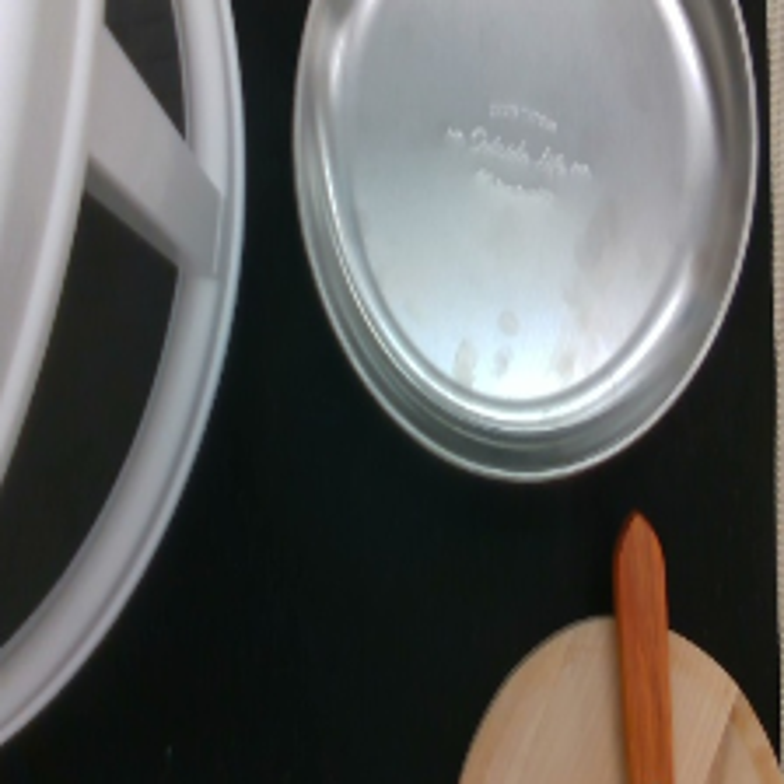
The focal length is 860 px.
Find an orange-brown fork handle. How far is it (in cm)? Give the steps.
Location: (642, 649)
Edges: (616, 650), (665, 648)
Apparent size = √((665 - 616)² + (650 - 648)²) = 49 px
Actual size ≈ 1.7 cm
Depth = focal length · actual size / apparent size = 860 · 1.7 / 49 = 29.8 cm
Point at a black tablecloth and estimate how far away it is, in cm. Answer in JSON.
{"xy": [351, 596], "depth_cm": 31.8}
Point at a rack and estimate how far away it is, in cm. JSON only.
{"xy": [166, 351], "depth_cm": 30.0}
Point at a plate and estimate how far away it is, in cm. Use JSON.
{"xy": [537, 229], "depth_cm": 32.2}
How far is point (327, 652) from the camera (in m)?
0.318
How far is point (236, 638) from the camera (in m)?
0.318
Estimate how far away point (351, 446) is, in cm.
32.0
